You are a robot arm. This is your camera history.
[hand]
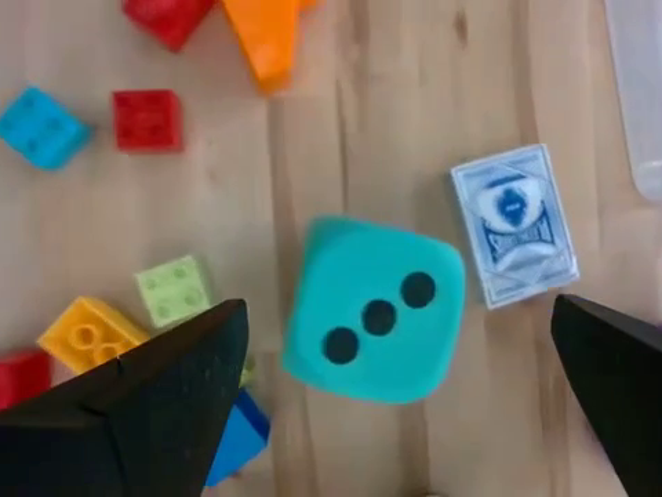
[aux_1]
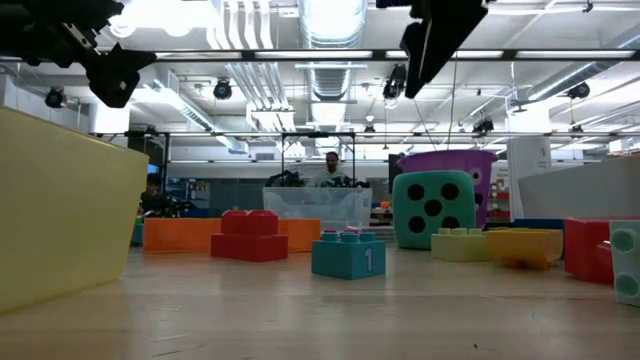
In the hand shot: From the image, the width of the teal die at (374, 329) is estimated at 79 mm.
